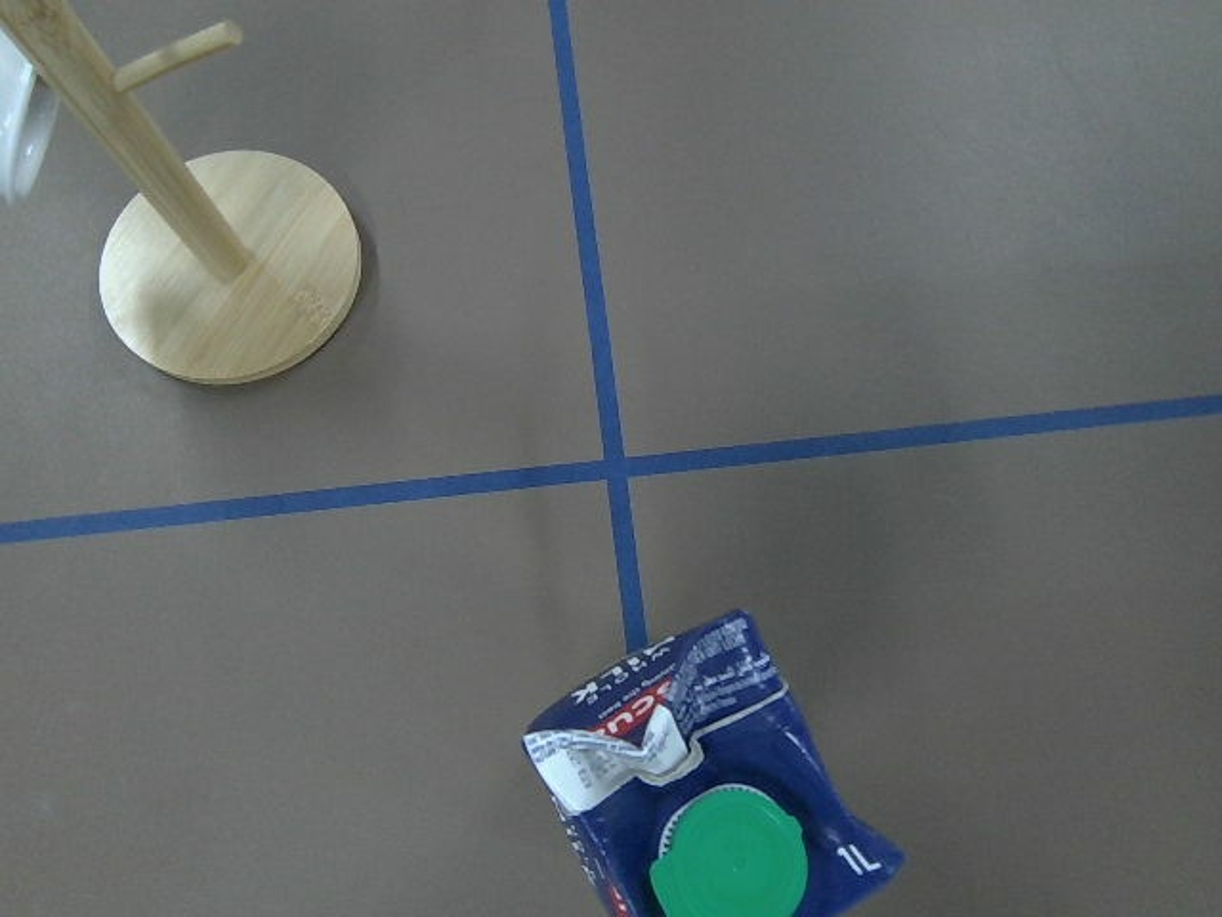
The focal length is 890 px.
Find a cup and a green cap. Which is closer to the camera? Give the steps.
Cup: pixel (27, 100), depth ≈ 31.7 cm
Green cap: pixel (732, 860), depth ≈ 19.7 cm
Comparison: 19.7 < 31.7
Answer: green cap
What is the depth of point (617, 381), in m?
0.438
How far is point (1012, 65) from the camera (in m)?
0.493
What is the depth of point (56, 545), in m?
0.411
